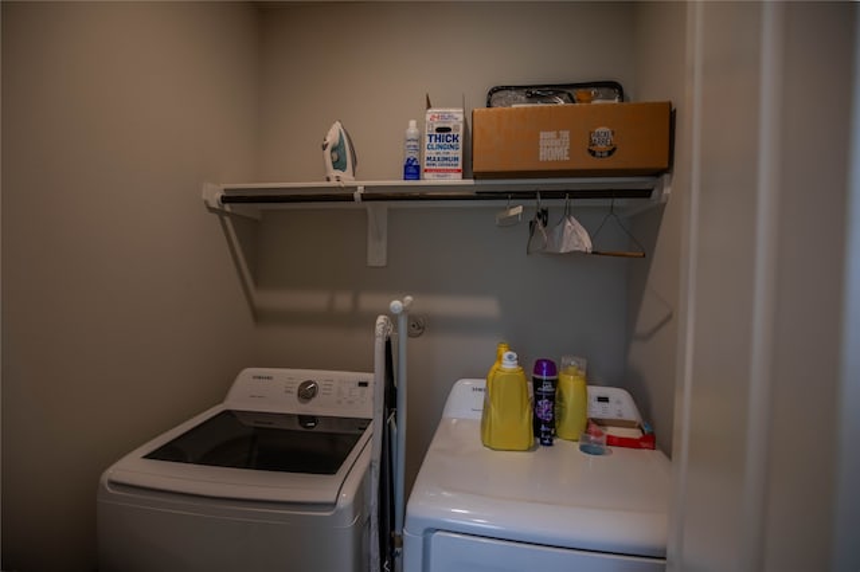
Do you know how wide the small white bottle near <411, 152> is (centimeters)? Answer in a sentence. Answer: From the image, the width of the small white bottle near <411, 152> is estimated at 4.9cm.
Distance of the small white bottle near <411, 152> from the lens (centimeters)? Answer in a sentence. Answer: From the viewpoint of this photo, the small white bottle near <411, 152> is 127.6cm away.
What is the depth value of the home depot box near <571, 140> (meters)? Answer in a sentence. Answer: The home depot box near <571, 140> appears at a camera distance of 1.055m.
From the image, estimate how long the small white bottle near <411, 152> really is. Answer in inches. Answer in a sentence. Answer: From one end to the other, the small white bottle near <411, 152> is roughly 7.2in.
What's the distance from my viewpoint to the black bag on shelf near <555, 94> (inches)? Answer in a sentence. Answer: The range from the camera to the black bag on shelf near <555, 94> is 52.3in.
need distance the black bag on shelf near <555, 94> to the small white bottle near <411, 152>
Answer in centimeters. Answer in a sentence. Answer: distance from the black bag on shelf near <555, 94> to the small white bottle near <411, 152> is roughly 49.7cm
